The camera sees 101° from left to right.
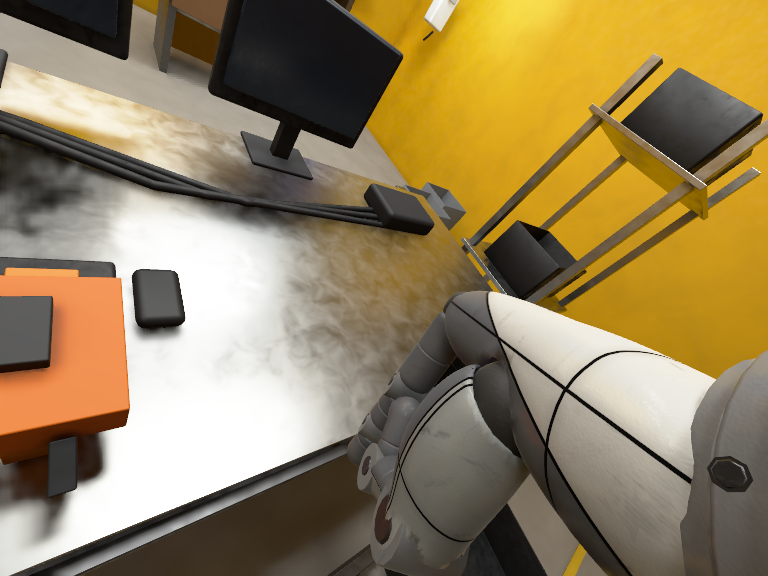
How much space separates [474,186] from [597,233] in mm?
1325

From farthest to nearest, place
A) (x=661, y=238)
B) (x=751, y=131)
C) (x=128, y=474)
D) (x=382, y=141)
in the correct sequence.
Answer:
(x=382, y=141), (x=661, y=238), (x=751, y=131), (x=128, y=474)

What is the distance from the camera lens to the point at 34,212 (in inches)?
21.21

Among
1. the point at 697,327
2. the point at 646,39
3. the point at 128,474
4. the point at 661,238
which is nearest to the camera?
the point at 128,474

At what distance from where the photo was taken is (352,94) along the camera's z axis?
102.0cm

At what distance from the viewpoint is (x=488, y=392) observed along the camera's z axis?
0.079m

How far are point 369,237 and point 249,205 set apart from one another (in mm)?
416

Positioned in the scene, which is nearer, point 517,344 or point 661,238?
point 517,344

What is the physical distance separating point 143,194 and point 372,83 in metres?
0.748

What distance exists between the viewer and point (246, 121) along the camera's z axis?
280.0cm

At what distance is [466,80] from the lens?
11.625ft

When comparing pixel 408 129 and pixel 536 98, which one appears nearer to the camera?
pixel 536 98

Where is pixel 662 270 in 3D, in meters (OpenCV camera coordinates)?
(2.074, -0.130, 2.341)

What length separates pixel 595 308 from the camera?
264.6 centimetres

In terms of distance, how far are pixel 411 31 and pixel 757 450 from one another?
5335mm

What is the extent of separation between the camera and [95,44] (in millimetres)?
694

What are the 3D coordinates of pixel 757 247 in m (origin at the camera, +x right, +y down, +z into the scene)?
(2.391, -0.259, 2.012)

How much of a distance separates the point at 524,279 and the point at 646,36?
253.3cm

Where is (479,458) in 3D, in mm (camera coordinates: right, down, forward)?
(23, 41, 76)

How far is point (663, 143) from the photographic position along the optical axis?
1094 millimetres

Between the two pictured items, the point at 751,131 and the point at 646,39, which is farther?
the point at 646,39

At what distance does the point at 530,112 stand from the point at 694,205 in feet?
7.440

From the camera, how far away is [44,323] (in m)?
0.324
